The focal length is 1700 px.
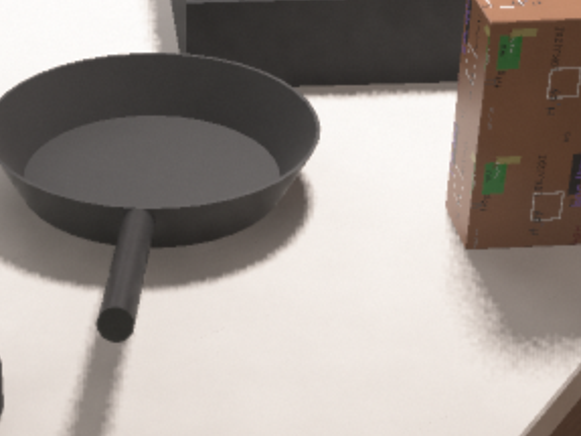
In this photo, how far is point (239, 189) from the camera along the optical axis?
1.216 metres

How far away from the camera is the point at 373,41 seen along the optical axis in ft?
4.461

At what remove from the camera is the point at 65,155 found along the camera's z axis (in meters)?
1.250

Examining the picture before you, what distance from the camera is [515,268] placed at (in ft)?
3.766

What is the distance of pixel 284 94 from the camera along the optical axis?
4.163ft

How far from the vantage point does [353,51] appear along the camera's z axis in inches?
53.62

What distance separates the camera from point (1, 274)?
1.113m
